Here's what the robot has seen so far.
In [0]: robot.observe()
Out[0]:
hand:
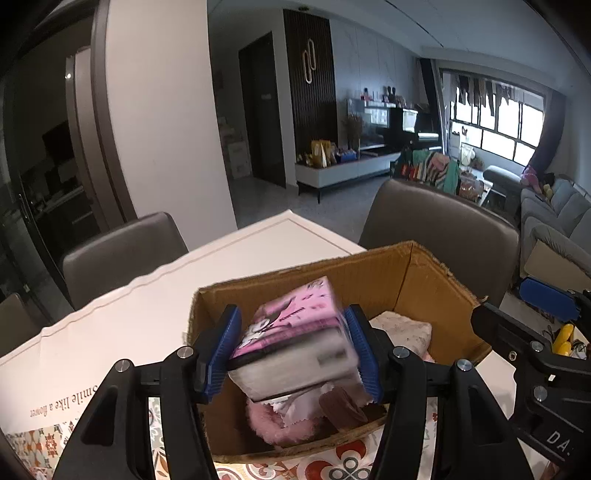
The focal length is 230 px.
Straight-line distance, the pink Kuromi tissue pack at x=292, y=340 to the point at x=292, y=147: 102.4 inches.
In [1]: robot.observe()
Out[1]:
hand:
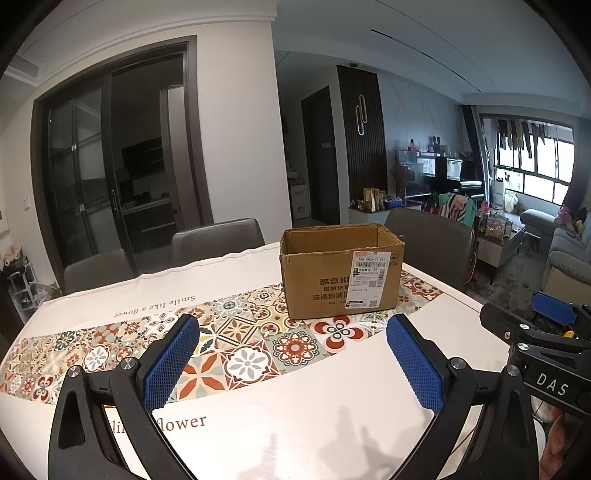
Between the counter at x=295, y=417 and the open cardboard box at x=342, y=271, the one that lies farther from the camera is the open cardboard box.
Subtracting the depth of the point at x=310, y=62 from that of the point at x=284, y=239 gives -61.6 inches.
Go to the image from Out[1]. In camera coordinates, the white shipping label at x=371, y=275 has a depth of 16.0 inches.
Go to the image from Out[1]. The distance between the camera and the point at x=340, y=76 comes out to 85.5 inches.
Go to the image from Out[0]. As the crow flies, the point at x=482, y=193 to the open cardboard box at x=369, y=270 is 86.9 inches.
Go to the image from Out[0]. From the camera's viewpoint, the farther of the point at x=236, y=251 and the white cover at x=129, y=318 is the point at x=236, y=251.
